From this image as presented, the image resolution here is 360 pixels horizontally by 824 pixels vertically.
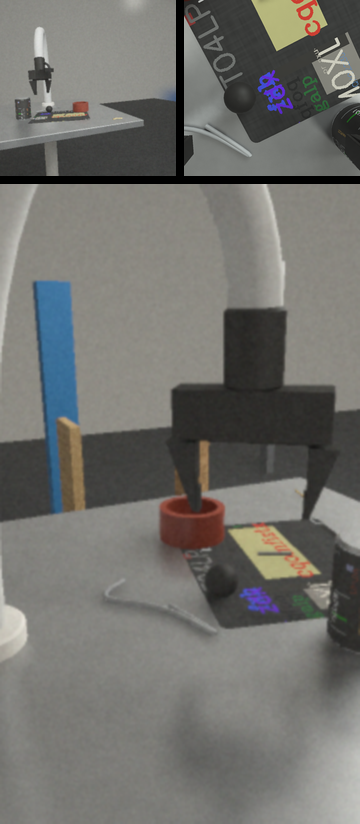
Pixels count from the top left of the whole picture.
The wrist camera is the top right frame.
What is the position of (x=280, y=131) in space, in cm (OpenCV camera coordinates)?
(1.2, 5.9, 24.2)

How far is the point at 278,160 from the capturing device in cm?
24.7

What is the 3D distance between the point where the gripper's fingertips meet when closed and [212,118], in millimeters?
136

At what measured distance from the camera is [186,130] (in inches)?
9.01

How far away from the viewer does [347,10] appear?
0.23 meters

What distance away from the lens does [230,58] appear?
0.23 metres

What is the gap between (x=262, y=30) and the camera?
0.23 meters

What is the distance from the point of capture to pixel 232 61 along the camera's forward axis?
228mm

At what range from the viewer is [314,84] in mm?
237

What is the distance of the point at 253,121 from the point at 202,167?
0.327 ft

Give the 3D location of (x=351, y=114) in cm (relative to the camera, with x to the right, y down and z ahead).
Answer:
(9.4, 3.2, 21.3)

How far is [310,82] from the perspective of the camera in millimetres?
236

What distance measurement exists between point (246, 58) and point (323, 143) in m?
0.16

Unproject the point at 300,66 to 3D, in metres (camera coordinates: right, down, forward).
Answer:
(0.038, -0.029, 0.233)

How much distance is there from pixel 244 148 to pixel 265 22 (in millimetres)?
172

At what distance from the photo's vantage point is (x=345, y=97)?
241 mm

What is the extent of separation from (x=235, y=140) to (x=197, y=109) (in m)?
0.07

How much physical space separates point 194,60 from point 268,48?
0.328 feet

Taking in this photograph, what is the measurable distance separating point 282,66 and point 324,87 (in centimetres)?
6.3
